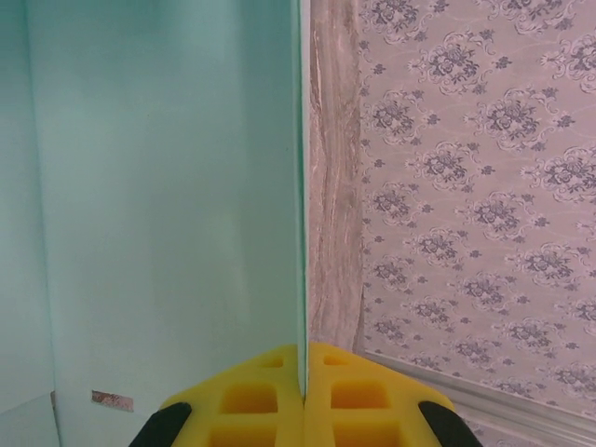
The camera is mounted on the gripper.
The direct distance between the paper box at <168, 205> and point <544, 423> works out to 65cm.
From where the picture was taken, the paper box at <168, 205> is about 11cm away.
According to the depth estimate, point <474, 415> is 56cm from the camera.
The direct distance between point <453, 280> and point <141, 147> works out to 49cm.
